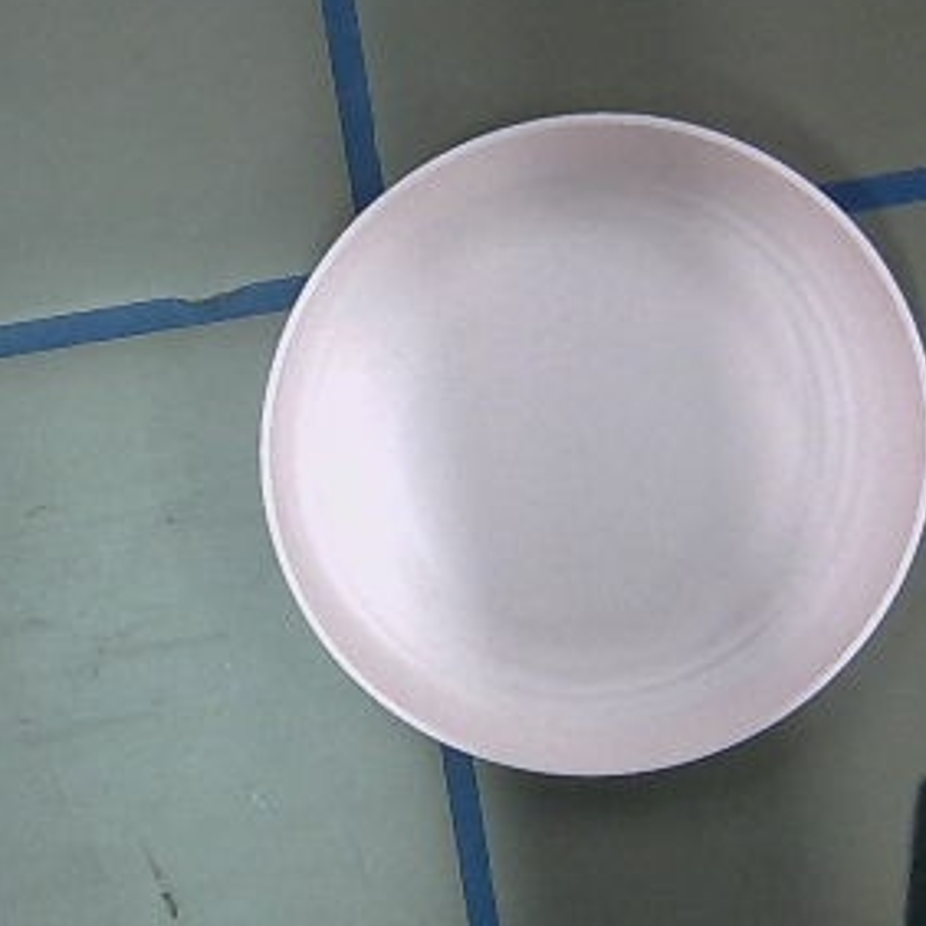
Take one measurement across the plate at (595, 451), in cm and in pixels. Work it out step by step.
True size: about 19.6 cm
Edge pixels: (597, 116), (597, 773)
Size in the image = 773 - 116 = 657 px
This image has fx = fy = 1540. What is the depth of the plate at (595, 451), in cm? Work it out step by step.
Distance = focal length * true size / size in the image = 1540 * 19.6 / 657 = 45.9 cm
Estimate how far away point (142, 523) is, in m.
0.484
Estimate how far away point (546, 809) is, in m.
0.498
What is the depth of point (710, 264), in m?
0.458
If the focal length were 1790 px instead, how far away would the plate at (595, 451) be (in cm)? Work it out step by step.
Distance = focal length * true size / size in the image = 1790 * 19.6 / 657 = 53.4 cm
